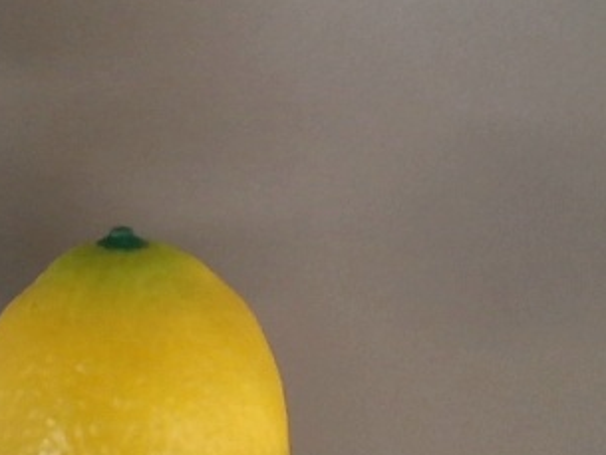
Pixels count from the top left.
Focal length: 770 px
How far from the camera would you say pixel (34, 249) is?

The depth is 29 centimeters.

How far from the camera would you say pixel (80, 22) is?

The depth is 26 centimeters.

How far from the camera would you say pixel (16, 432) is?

The depth is 13 centimeters.

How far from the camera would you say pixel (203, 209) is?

The depth is 29 centimeters.

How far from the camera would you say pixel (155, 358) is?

The depth is 13 centimeters.

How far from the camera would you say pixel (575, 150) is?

The depth is 30 centimeters.

